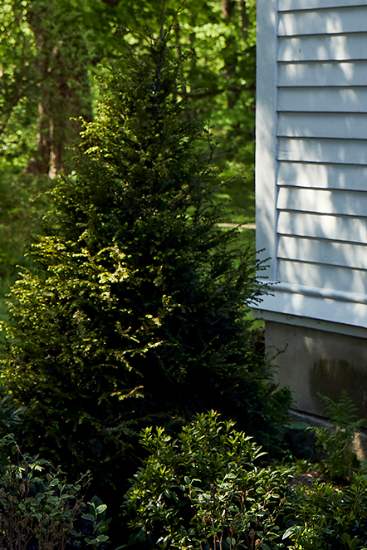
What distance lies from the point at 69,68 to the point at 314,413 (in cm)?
827

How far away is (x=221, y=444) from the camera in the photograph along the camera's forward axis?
4248 millimetres

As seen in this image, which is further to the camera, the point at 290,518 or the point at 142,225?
the point at 142,225

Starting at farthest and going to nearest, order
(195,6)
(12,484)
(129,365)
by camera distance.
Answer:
1. (195,6)
2. (129,365)
3. (12,484)

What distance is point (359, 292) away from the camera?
5.91 metres

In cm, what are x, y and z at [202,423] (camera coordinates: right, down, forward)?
(8, 62, 422)

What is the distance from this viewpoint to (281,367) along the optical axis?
21.2 feet

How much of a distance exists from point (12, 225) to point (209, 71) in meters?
6.31

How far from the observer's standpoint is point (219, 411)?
15.6 feet

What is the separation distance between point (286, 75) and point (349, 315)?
158 cm

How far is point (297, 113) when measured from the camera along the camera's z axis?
20.8ft

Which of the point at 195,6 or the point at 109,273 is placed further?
the point at 195,6

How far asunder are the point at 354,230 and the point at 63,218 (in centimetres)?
187

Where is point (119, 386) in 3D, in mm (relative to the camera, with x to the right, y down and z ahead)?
(-288, 507, 4614)

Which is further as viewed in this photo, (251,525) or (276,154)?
(276,154)

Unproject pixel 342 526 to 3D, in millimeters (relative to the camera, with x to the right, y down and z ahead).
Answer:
(572, 903, 3623)

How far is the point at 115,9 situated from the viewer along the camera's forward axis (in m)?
16.0

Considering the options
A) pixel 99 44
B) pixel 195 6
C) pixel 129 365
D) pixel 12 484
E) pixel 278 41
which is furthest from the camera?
pixel 195 6

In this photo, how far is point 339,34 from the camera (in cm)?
599

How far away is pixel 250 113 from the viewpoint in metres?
20.7

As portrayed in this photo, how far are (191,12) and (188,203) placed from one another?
1382 centimetres

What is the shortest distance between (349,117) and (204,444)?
101 inches

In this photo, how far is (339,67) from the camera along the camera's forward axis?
6.01 meters
